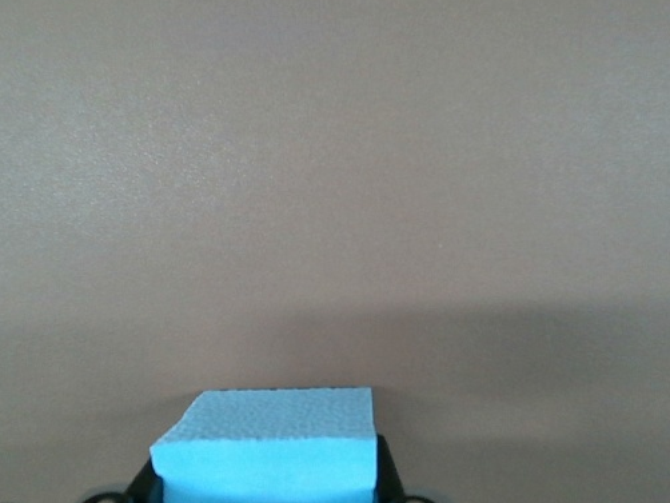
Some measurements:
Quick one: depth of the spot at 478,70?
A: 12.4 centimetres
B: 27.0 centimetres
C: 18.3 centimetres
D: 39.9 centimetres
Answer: C
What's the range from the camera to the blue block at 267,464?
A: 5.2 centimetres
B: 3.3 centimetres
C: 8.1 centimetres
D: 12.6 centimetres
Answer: D
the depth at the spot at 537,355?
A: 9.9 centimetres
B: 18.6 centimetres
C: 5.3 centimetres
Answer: B
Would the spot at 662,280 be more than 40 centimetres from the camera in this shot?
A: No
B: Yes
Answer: A
